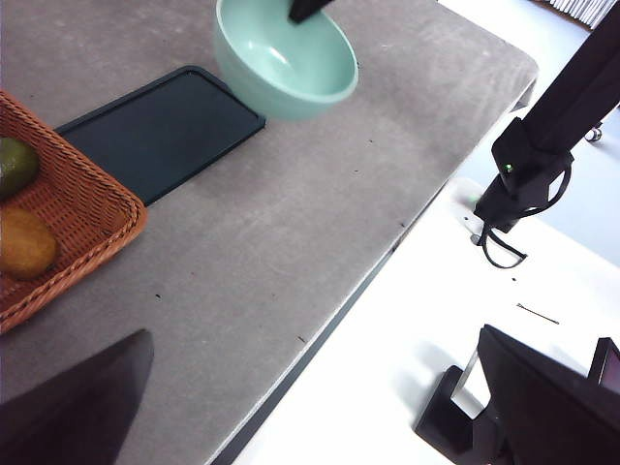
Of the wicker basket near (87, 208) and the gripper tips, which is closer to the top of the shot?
The wicker basket near (87, 208)
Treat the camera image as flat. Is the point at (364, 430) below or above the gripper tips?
Below
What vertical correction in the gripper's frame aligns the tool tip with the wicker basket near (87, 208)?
0.071m down
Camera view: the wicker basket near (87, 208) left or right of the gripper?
Left
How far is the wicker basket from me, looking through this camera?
0.478m
